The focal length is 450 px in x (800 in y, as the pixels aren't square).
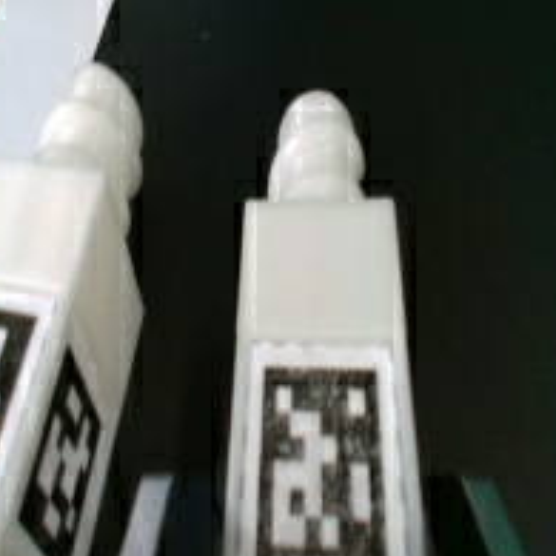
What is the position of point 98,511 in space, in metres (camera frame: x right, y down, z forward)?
(-0.040, 0.029, 0.101)

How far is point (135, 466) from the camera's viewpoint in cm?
10.4

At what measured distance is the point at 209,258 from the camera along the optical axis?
4.84 inches

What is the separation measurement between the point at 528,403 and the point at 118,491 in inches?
3.75

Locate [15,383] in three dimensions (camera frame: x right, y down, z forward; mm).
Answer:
(-45, 10, 78)

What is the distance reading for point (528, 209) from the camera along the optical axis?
0.126 meters

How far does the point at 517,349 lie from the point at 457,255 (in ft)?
0.065

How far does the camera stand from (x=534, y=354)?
110 millimetres

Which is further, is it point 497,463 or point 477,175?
point 477,175

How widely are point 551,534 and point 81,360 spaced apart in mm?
99

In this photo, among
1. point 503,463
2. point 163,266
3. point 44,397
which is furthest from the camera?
point 163,266

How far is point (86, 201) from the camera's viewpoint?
90 mm

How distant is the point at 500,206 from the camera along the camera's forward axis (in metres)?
0.126

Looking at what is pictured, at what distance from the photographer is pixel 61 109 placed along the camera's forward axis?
106 millimetres

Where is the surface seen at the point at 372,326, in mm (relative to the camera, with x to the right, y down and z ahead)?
(16, 5, 76)

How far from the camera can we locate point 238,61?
15.1 cm

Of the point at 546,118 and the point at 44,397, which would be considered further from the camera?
the point at 546,118

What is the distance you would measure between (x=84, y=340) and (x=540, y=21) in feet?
0.507

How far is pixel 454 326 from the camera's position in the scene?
114 mm

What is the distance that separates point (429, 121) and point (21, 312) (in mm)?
113

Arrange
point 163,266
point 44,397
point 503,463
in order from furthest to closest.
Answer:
point 163,266, point 503,463, point 44,397

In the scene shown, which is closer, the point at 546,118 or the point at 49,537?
the point at 49,537

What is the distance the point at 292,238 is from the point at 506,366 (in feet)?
0.203
